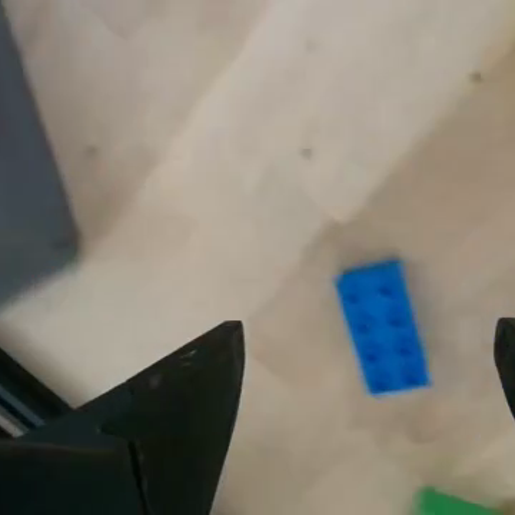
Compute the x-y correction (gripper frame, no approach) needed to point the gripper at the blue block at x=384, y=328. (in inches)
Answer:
0.7 in right and 2.0 in down.
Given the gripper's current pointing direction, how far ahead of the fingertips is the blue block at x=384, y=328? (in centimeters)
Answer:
10.3 cm.
